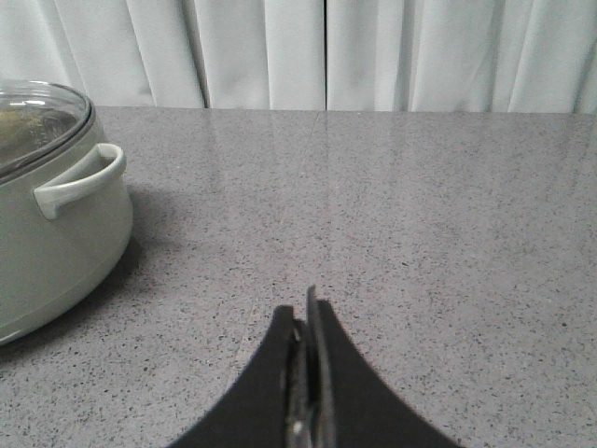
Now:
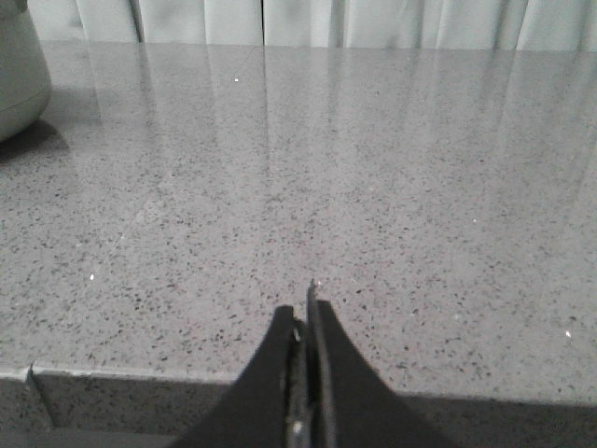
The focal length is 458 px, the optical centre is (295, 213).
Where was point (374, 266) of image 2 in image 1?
out of view
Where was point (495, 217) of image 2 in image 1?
[579, 424]
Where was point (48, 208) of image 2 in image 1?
[140, 388]
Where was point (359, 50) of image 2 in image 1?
[425, 114]
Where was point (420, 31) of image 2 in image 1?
[491, 95]
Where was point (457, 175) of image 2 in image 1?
[537, 349]
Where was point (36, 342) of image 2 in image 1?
out of view
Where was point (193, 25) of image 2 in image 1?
[257, 92]
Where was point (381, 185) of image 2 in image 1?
[456, 362]
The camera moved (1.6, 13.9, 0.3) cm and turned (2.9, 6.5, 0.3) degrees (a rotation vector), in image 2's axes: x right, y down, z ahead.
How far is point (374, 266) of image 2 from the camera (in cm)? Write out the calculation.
Same point in image 1: out of view, so can't triangulate
Estimated depth ≈ 24.2 cm
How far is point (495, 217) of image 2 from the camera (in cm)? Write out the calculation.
Same point in image 1: (579, 424)
Lens distortion: small
Without the rotation = (579, 424) rotated by (-2.9, -6.5, -0.3) degrees = (518, 437)
Shift in y = 437 - 217 = 220 px
Pixels from centre = 437 - 213 = 224 px
Depth = (focal length · move down - pixels from centre · move ahead) / shift = (458 · 13.9 - 224 · 0.3) / 220 = (6366.2 - 67.2) / 220 = 6299 / 220 = 28.6 cm
